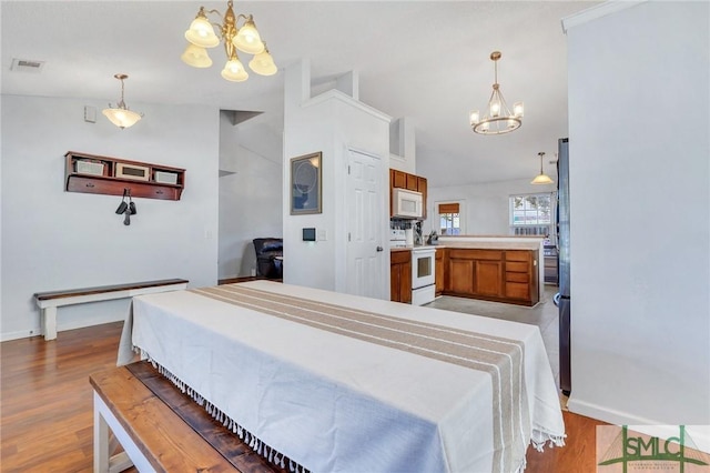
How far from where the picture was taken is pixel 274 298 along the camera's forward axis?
1515 mm

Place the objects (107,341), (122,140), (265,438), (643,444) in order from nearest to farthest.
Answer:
1. (265,438)
2. (643,444)
3. (107,341)
4. (122,140)

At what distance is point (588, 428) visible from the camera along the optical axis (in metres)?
1.72

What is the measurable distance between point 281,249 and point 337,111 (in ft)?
13.9

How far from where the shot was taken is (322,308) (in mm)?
1329

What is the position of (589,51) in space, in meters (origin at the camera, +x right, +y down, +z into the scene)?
(1.37, -1.08, 1.84)

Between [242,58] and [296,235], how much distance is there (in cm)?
180

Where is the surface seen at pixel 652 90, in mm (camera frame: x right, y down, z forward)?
(1567, -767, 1661)

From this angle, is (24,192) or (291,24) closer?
(291,24)

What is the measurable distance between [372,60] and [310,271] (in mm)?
2326

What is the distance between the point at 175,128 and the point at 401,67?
2947 mm

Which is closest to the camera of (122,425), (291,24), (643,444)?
(122,425)

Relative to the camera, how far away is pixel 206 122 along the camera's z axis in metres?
4.36

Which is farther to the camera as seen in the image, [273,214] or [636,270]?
[273,214]

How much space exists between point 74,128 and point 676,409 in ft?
17.6

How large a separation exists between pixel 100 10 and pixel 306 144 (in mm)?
1827

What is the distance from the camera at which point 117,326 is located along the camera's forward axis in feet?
11.6

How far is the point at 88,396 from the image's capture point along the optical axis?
6.68ft

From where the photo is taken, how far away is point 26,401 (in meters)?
1.97

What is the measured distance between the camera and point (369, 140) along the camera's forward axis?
364cm

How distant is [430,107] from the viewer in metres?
4.75

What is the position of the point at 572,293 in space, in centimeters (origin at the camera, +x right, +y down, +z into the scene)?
(130, 34, 189)
